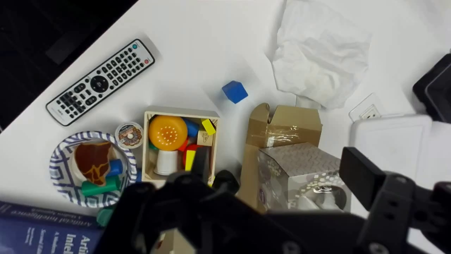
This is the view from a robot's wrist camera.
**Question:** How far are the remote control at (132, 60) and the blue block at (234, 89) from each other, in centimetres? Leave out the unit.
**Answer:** 18.1

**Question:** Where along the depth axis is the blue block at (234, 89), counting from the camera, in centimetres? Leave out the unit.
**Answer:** 44.7

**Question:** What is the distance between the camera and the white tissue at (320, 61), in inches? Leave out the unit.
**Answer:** 20.4

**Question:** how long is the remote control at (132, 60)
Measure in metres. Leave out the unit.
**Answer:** 0.203

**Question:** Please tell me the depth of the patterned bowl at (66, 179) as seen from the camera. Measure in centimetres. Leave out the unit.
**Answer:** 47.9

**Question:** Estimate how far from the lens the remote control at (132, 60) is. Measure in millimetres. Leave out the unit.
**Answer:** 443

